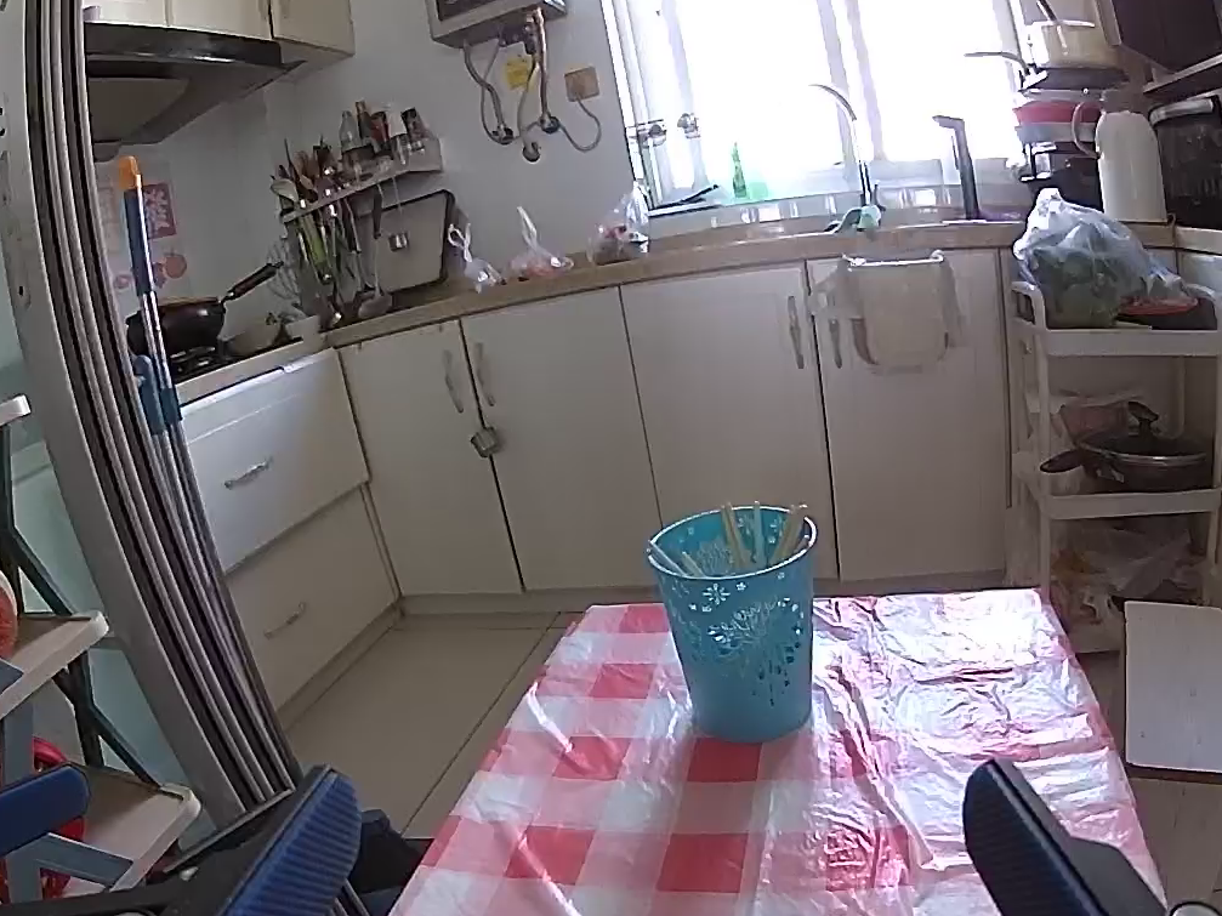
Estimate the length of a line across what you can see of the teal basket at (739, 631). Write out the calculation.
Physical size ≈ 10.8 cm
Edge pixels: (670, 625), (812, 630)
Size in pixels = √((812 - 670)² + (630 - 625)²) = 142 px
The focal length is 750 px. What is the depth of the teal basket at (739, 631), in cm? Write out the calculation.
Distance = focal length · physical size / size in pixels = 750 · 10.8 / 142 = 57.0 cm
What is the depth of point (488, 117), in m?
1.785
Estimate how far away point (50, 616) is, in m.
0.429
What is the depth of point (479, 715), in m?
1.469
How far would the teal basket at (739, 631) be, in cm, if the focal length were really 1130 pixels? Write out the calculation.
Distance = focal length · physical size / size in pixels = 1130 · 10.8 / 142 = 85.9 cm
